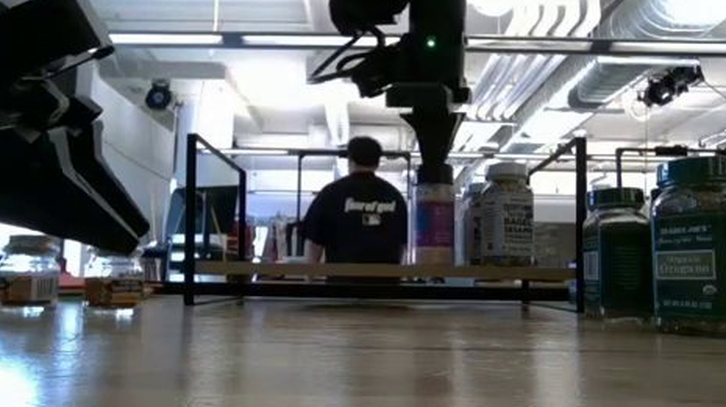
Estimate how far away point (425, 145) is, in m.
0.524
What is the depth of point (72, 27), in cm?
25.7
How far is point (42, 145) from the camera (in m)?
0.246
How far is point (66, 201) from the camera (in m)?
0.271
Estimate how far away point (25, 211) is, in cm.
26.4
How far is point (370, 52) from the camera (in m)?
0.492
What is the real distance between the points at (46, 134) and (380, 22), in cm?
35.6
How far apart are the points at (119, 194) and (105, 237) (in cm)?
4.6
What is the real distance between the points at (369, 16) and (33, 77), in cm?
31.9
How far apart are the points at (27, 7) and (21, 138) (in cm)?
6.6
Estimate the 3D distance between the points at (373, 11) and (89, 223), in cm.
34.5
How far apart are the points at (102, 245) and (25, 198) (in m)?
0.044
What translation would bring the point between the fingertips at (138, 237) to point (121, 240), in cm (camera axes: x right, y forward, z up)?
0.0, -2.3, -0.1
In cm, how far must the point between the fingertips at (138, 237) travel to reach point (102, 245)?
2.8
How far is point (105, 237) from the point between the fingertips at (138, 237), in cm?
2.8
